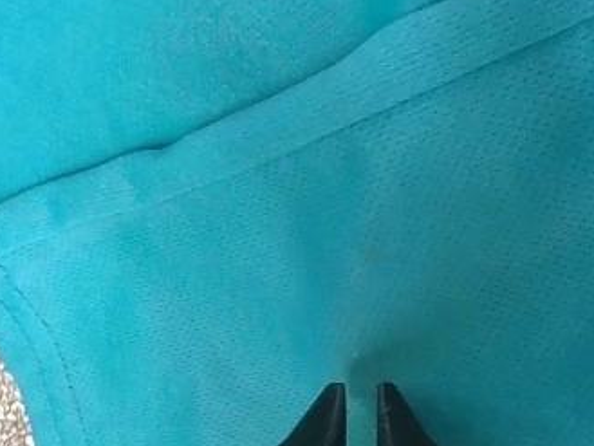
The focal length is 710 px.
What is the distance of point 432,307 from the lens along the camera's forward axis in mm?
141

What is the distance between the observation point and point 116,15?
0.522ft

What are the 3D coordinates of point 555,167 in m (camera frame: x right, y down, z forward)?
(0.045, -0.010, 0.122)

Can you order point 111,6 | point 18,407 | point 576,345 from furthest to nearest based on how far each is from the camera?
point 18,407, point 111,6, point 576,345

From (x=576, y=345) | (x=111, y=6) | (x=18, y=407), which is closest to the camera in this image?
(x=576, y=345)

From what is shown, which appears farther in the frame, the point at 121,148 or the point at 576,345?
the point at 121,148

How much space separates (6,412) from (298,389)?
108 millimetres

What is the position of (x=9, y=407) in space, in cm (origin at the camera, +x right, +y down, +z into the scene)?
(-8.7, 5.6, 21.9)

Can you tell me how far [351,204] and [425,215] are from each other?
16mm

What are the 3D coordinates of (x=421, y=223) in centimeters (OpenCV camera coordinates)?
(2.4, 0.0, 13.7)

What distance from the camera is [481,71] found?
12.5 cm

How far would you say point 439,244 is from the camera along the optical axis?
0.448 ft

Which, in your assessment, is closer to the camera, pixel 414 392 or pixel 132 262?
pixel 414 392

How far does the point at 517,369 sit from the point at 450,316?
0.055 ft

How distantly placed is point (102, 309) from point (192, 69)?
0.07 m

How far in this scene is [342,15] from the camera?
0.14 m

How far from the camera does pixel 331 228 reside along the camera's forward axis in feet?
0.49

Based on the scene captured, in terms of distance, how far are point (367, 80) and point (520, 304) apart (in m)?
0.05

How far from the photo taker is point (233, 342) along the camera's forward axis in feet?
0.55

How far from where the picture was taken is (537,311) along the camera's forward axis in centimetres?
13.0

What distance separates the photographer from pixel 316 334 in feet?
0.52

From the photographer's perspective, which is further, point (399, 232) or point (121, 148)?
point (121, 148)
